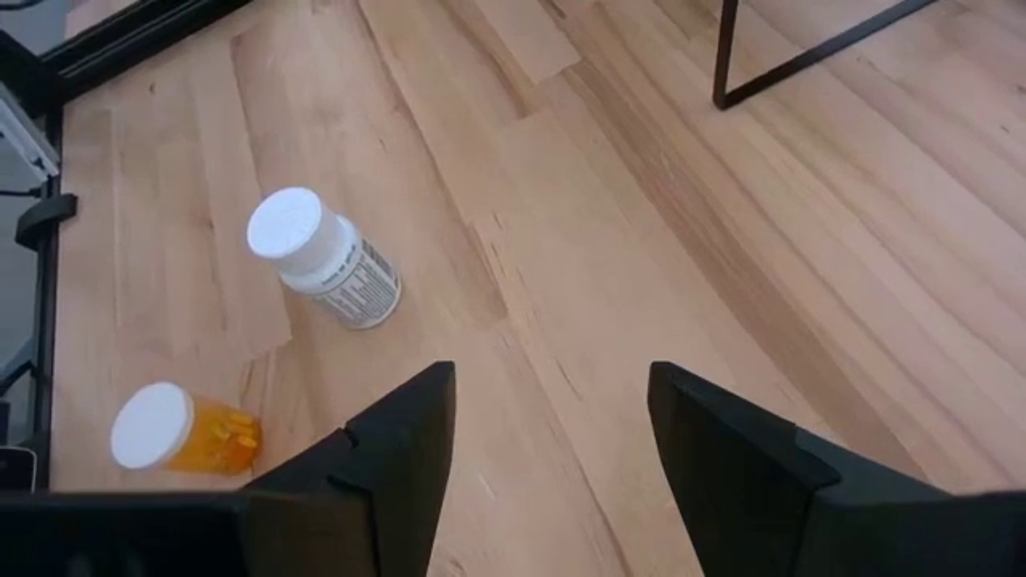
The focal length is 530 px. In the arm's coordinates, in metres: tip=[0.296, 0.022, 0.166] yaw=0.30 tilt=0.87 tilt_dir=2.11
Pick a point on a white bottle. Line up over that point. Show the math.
White bottle: at (329, 265)
Spot straight below the gripper: (627, 485)
Offset right in the image ≈ -0.141 m
Offset up in the image ≈ 0.106 m
Image right, in the arm's axes = (cos(yaw), sin(yaw)) = (cos(0.30), sin(0.30)) = (0.955, 0.296)
Image up, in the arm's axes = (-sin(yaw), cos(yaw)) = (-0.296, 0.955)
Move = offset right * image right + offset up * image up = -0.141 * (0.955, 0.296) + 0.106 * (-0.296, 0.955) = (-0.166, 0.059) m
Goal = tip + move = (0.296, 0.022) + (-0.166, 0.059) = (0.130, 0.081) m
Length of the move = sqrt((-0.166)^2 + 0.059^2) = 0.176 m
Lined up to begin with (within 0.02 m)? 0.176 >= 0.02, so no
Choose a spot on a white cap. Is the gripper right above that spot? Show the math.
White cap: at (151, 430)
Spot straight below the gripper: (627, 485)
Offset right in the image ≈ -0.234 m
Offset up in the image ≈ 0.024 m
Image right, in the arm's axes = (cos(yaw), sin(yaw)) = (cos(0.30), sin(0.30)) = (0.955, 0.296)
Image up, in the arm's axes = (-sin(yaw), cos(yaw)) = (-0.296, 0.955)
Move = offset right * image right + offset up * image up = -0.234 * (0.955, 0.296) + 0.024 * (-0.296, 0.955) = (-0.231, -0.046) m
Goal = tip + move = (0.296, 0.022) + (-0.231, -0.046) = (0.065, -0.024) m
Length of the move = sqrt((-0.231)^2 + (-0.046)^2) = 0.236 m
Lined up (within 0.02 m)? 0.236 >= 0.02, so no
